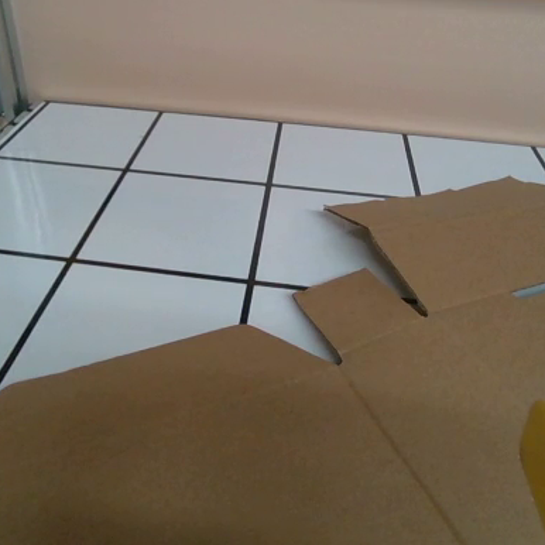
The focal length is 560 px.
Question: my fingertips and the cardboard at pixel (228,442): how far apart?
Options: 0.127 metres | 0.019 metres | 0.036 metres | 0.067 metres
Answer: 0.127 metres

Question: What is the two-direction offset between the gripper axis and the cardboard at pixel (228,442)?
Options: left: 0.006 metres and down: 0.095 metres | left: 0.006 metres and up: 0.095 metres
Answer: left: 0.006 metres and down: 0.095 metres

